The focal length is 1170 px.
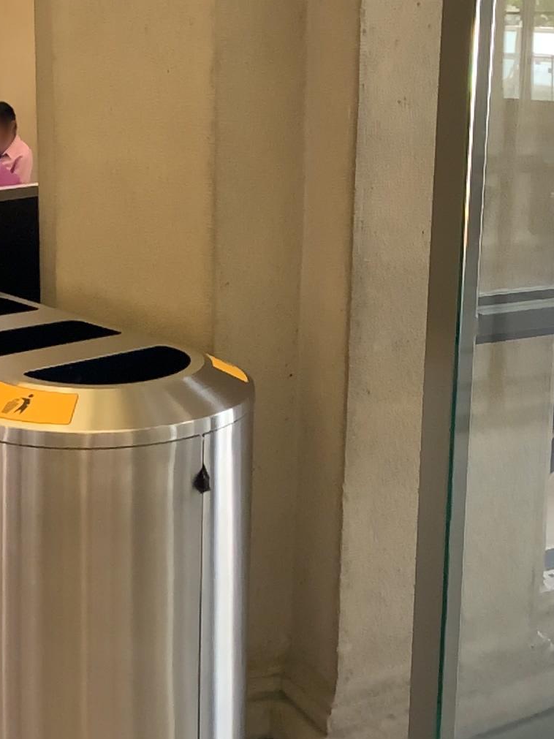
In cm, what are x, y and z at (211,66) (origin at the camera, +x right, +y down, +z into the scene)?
(-13, -58, 220)

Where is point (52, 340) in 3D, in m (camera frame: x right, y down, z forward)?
(-0.43, -0.06, 2.30)

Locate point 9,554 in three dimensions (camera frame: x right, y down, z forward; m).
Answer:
(-0.41, 0.28, 1.83)

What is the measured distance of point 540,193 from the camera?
2.40 meters

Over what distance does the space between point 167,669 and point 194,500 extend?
271 millimetres

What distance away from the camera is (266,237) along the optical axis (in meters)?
2.32

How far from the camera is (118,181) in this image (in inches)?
97.0

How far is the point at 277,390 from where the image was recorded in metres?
2.42

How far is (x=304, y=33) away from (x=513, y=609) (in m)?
1.35

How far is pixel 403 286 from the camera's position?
227 cm

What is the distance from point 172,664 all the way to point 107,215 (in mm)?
1007

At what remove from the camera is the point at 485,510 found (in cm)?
251

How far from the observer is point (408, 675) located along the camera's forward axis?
91.7 inches

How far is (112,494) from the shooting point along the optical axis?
1812 mm

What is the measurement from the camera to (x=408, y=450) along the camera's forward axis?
2.35m
